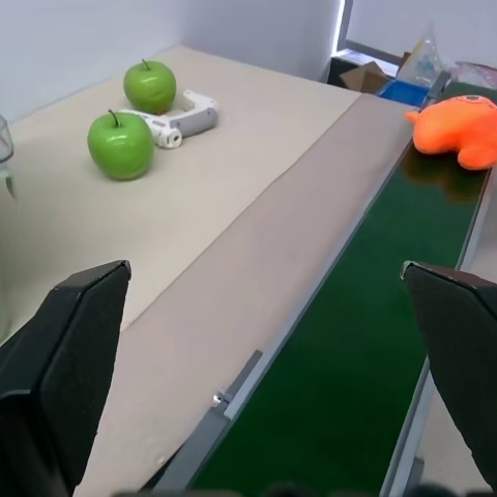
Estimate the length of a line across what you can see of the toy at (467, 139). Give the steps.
Real span ≈ 7.7 cm
Opposite edges: (453, 97), (478, 170)
Apparent span = √((478 − 453)² + (170 − 97)²) = 77 px
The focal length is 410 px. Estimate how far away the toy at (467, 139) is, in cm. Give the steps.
Depth = focal length × real span / apparent span = 410 × 7.7 / 77 = 41.0 cm
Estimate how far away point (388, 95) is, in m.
0.881
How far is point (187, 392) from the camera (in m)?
0.295
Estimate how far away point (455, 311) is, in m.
0.081
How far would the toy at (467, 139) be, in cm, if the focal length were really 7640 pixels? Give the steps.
Depth = focal length × real span / apparent span = 7640 × 7.7 / 77 = 764.0 cm
